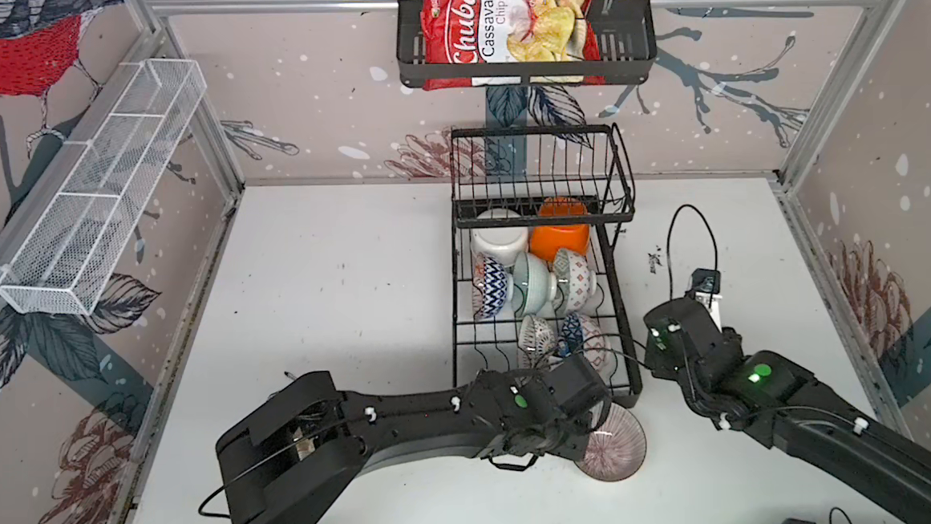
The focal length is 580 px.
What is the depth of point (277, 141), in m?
1.203
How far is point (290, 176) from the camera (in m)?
1.266
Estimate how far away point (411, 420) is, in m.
0.516
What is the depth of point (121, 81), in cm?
87.6
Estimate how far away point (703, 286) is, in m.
0.714
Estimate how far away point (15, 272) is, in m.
0.652
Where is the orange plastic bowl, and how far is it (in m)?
(544, 241), 1.053 m
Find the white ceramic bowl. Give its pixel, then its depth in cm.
(501, 234), 104.2 cm
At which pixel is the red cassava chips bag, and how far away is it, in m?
(468, 18), 0.894 m
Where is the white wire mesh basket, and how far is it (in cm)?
(68, 257), 71.7 cm
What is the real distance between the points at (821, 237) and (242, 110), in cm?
117.9
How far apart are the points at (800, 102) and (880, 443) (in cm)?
82.4
